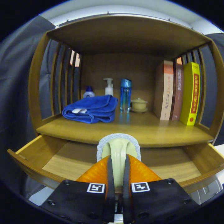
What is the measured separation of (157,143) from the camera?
7.98 inches

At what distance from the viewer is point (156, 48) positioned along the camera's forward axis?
0.374 m

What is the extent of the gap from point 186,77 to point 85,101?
1.363 feet

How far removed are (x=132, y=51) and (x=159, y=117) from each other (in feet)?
1.405

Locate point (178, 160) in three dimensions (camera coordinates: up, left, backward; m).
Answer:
(-0.191, -0.226, -0.255)

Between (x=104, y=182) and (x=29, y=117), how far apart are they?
905 millimetres

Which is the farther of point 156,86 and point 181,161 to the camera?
point 156,86

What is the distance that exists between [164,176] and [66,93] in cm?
51.7

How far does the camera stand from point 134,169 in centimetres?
9.1

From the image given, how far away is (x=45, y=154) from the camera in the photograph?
25.4 cm

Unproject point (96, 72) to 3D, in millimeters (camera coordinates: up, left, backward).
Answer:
(260, 90, -538)

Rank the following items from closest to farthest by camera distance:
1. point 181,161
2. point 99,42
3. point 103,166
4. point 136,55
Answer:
point 103,166 → point 181,161 → point 99,42 → point 136,55

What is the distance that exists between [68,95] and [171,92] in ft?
1.476

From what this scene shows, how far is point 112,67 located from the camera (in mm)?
521

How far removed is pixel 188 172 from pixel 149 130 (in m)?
0.216

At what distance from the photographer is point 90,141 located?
8.87 inches

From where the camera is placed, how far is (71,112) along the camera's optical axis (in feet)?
1.149

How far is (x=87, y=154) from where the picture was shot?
1.045 ft

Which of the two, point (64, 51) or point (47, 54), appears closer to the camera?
point (64, 51)

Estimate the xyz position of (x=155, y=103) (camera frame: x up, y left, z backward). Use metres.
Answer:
(0.049, -0.223, -0.491)

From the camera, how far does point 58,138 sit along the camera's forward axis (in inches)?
13.12

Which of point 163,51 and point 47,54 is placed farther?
point 47,54

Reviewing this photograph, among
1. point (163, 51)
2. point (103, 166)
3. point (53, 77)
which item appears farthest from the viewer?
point (163, 51)
